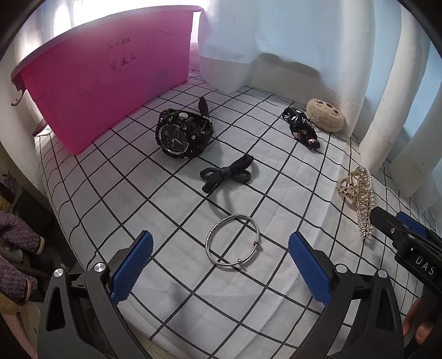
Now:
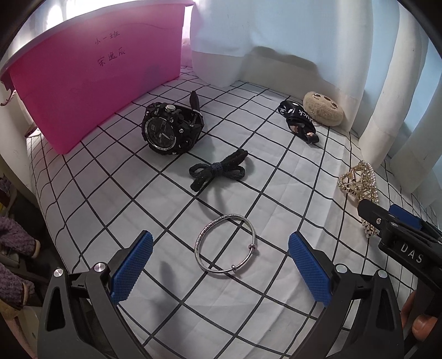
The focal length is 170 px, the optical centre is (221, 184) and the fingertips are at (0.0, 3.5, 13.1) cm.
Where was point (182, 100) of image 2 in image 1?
[191, 105]
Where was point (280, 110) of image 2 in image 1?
[284, 116]
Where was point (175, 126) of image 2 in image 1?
[188, 133]
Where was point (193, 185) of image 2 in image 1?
[205, 187]
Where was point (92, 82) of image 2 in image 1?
[105, 86]
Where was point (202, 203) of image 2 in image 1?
[212, 203]
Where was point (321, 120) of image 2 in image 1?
[323, 126]
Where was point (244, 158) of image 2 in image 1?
[250, 163]
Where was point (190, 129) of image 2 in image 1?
[201, 135]
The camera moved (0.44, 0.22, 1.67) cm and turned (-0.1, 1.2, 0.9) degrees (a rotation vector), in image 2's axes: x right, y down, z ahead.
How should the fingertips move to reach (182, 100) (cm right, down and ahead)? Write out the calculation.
In image 1: (191, 105)
Lens distortion: too large to triangulate
Depth by eye ~ 24.8 cm
Right of the camera ~ -6.4 cm
Down from the camera ~ -13.8 cm
From the fingertips = (right, down, depth) - fingertips = (-6.4, -13.8, 24.8) - (0.0, 3.5, 13.1) = (-6.4, -17.3, 11.7) cm
If I closed now, would that point be between the fingertips? no
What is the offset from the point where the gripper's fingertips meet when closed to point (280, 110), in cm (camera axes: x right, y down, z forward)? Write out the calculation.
In image 1: (284, 116)
Lens distortion: too large to triangulate
Depth by eye ~ 23.6 cm
Right of the camera ~ 9.3 cm
Down from the camera ~ -11.6 cm
From the fingertips = (right, down, depth) - fingertips = (9.3, -11.6, 23.6) - (0.0, 3.5, 13.1) = (9.3, -15.1, 10.5) cm
If I closed now, would that point be between the fingertips? no
